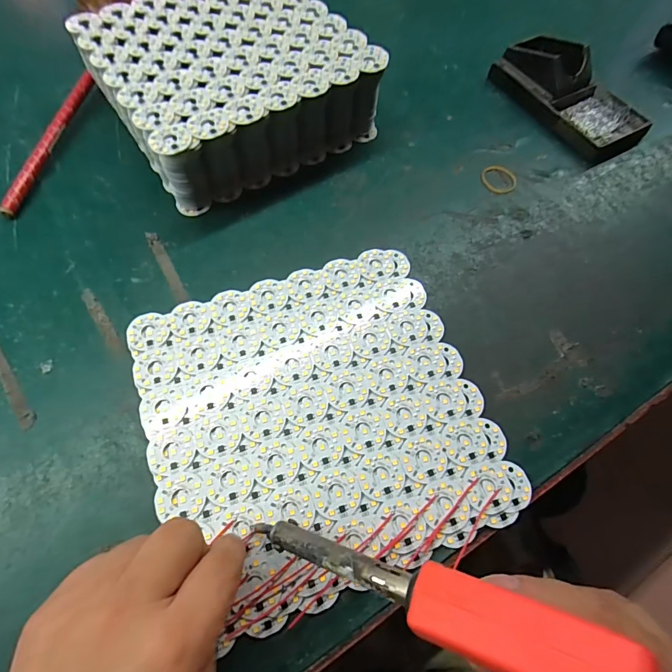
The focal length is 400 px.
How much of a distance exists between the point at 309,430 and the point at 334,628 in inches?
4.42

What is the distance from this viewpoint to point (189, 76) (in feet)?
1.085

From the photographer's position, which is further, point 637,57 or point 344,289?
point 637,57

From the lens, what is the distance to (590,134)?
41.2 centimetres

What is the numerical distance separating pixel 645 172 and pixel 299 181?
0.341 meters

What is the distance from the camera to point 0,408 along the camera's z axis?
27.7 cm

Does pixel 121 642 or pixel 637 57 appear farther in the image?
pixel 637 57

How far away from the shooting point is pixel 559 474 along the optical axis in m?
0.270

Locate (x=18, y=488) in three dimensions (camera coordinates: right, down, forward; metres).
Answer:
(-0.203, 0.097, 0.256)

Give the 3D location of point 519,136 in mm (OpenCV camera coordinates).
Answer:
(189, -205, 413)

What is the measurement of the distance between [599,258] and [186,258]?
351 millimetres

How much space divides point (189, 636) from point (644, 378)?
33.4 centimetres

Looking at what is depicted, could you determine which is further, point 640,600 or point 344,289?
point 640,600

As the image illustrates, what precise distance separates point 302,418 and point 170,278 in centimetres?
16.1

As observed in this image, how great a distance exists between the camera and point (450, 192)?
1.241ft

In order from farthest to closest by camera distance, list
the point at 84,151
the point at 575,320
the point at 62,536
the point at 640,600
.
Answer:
the point at 640,600 → the point at 84,151 → the point at 575,320 → the point at 62,536

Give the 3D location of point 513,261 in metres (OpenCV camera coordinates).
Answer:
(0.151, -0.063, 0.342)

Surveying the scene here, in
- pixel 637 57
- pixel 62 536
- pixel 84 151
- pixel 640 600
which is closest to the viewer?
pixel 62 536

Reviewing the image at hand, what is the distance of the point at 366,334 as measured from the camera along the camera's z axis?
0.999 ft

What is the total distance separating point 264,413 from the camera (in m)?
0.275

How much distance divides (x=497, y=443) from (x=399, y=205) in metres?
0.221

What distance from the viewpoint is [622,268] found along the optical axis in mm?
336

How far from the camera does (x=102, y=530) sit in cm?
24.8
